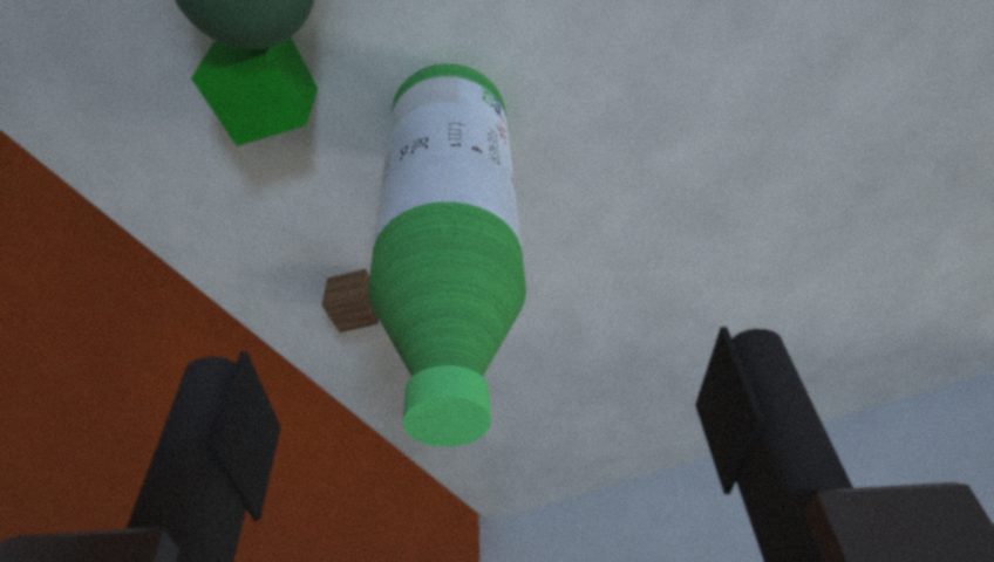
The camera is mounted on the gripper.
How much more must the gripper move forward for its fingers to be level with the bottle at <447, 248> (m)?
Around 0.110 m forward.
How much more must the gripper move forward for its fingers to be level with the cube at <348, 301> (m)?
Around 0.229 m forward.
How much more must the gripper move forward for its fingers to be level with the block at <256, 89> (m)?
Around 0.218 m forward.
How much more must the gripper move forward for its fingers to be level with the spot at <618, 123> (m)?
Around 0.257 m forward.
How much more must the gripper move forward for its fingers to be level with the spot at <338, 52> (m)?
Around 0.257 m forward.
